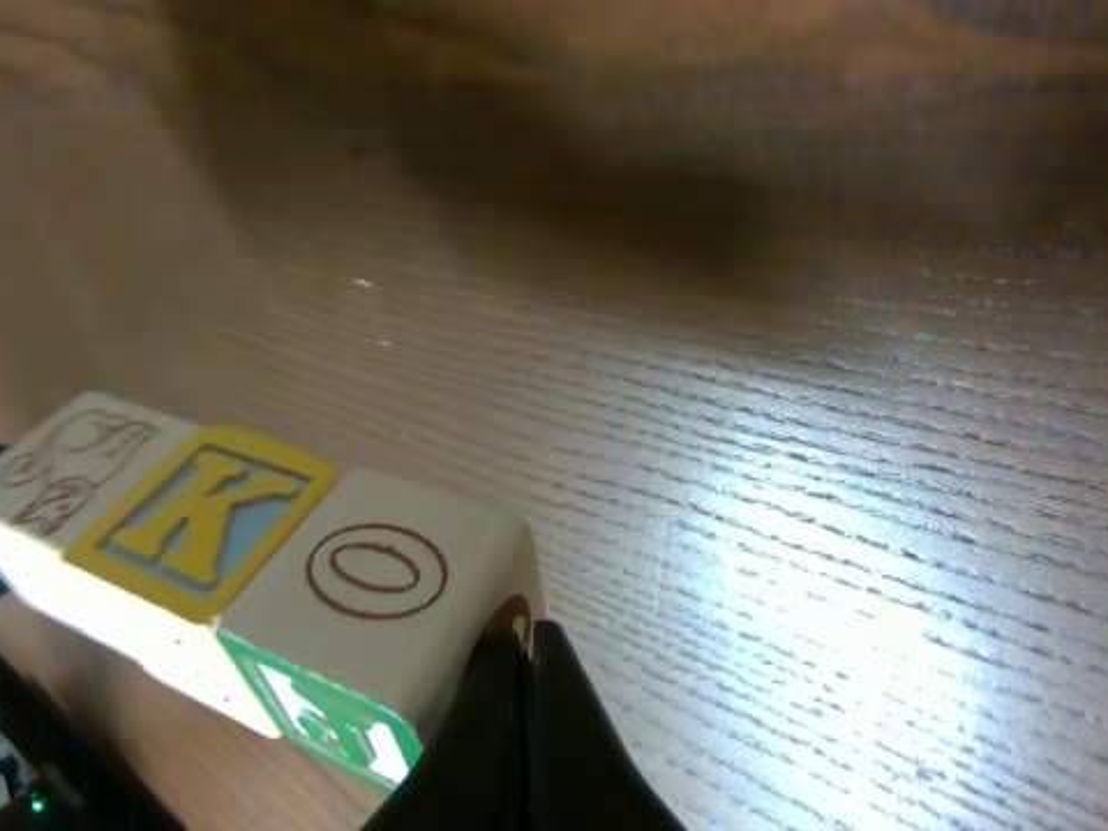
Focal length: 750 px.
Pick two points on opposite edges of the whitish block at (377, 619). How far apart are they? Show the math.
Physical span ≈ 4.2 cm
Edges: (281, 731), (481, 500)
Span in pixels = √((481 - 281)² + (731 - 500)²) = 306 px
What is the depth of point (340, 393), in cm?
22.4
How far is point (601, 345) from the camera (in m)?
0.165
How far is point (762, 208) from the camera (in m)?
0.137
